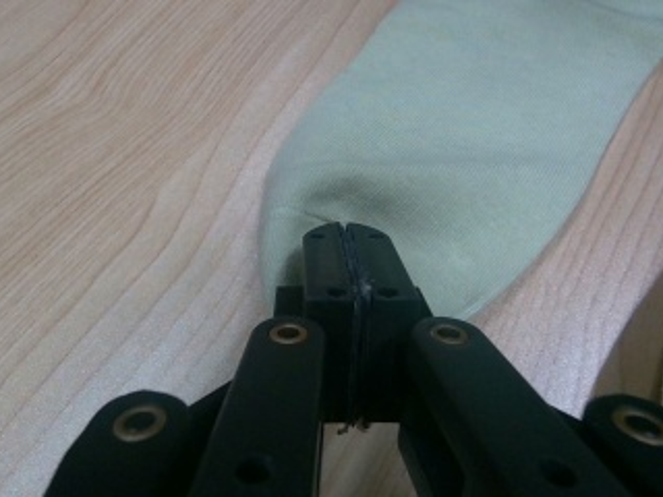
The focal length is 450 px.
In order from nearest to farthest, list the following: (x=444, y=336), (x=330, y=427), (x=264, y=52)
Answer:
(x=444, y=336), (x=330, y=427), (x=264, y=52)

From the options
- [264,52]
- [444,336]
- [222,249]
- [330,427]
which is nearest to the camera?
[444,336]

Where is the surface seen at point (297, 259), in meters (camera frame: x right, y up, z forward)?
(-0.008, -0.003, 0.101)

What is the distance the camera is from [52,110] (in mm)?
146

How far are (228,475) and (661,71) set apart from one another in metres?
0.165

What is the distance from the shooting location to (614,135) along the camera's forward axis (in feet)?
0.436

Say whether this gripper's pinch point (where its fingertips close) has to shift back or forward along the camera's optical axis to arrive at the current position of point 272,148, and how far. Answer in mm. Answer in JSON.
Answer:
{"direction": "forward", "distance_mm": 22}

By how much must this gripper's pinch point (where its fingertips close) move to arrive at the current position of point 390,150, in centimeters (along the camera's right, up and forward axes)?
(1.3, 3.3, 0.1)

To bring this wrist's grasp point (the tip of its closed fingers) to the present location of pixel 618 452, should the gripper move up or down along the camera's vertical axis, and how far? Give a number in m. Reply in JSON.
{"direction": "down", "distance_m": 0.017}

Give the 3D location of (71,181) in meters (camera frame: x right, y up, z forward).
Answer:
(-0.080, 0.021, 0.133)

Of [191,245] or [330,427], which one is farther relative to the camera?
[191,245]

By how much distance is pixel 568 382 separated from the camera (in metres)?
0.104

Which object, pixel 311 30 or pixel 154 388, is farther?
pixel 311 30

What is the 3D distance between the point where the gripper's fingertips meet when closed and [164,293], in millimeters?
46

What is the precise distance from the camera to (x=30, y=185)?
13.3cm

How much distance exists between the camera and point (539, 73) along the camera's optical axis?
0.142m

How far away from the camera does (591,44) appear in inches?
5.80

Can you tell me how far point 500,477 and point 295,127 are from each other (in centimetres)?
11.3

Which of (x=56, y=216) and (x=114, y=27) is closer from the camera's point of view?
(x=56, y=216)

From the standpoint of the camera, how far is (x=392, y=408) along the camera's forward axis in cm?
7.7

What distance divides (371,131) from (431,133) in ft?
0.051

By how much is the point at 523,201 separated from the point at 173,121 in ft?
0.352

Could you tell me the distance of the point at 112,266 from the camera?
12.0cm

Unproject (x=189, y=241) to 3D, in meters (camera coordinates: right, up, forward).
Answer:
(-0.039, 0.002, 0.122)

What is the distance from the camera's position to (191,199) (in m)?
0.128

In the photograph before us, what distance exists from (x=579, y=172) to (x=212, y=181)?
0.103m

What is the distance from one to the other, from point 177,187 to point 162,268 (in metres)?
0.026
